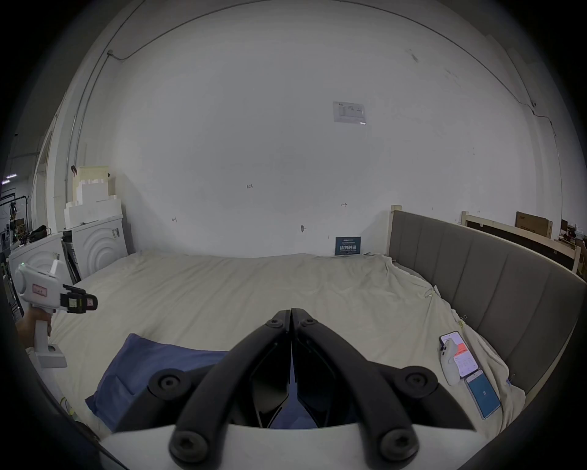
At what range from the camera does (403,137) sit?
94.8 cm

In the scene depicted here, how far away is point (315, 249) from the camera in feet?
3.799

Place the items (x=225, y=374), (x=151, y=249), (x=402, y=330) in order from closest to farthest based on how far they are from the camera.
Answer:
1. (x=225, y=374)
2. (x=402, y=330)
3. (x=151, y=249)

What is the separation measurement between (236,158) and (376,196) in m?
0.960

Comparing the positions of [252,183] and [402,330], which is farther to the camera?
[252,183]

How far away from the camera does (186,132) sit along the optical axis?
987mm

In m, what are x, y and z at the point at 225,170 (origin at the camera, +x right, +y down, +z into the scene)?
(-0.457, -0.432, 1.055)

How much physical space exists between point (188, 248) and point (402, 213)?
1506mm

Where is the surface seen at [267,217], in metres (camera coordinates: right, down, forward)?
(-0.168, -0.118, 1.119)

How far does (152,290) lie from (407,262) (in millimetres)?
1270

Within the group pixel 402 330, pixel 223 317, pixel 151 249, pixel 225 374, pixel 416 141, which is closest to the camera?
pixel 225 374

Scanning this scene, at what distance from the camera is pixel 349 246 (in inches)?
45.03

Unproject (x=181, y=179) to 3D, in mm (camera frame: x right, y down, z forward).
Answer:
(-836, -413, 1073)

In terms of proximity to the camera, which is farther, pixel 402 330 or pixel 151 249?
pixel 151 249

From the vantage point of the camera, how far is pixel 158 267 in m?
0.852

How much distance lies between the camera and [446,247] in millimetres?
498

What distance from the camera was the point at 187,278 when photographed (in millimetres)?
766

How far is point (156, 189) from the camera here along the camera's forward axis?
109.2 centimetres

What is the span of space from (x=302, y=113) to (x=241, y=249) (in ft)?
3.306

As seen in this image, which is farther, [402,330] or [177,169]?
[177,169]

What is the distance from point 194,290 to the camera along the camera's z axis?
0.661m

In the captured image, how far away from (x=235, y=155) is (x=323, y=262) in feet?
2.891

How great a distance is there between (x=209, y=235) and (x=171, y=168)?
617 millimetres
